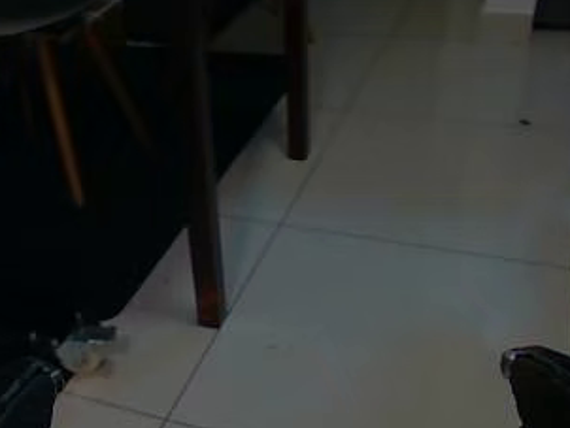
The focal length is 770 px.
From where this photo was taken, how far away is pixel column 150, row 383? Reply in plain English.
In this image, the depth of pixel column 150, row 383 is roughly 115 cm.
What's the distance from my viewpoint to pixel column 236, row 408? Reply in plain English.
The z-distance from the camera to pixel column 236, row 408 is 111 cm.
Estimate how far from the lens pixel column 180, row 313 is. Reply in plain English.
Pixel column 180, row 313 is at a depth of 128 cm.
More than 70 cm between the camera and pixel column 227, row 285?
yes
